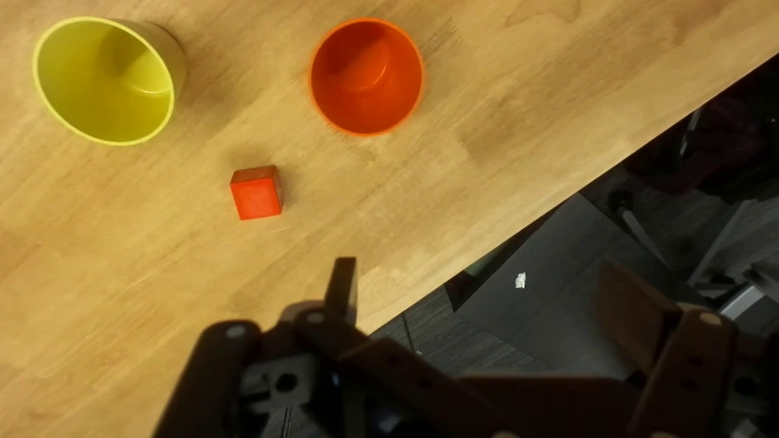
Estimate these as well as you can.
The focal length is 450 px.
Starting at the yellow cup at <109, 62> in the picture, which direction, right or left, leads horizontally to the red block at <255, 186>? right
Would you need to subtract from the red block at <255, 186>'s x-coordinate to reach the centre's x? no
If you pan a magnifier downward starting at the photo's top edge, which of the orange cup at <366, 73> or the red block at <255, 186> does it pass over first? the orange cup
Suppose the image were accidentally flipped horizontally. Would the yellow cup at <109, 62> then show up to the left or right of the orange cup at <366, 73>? right
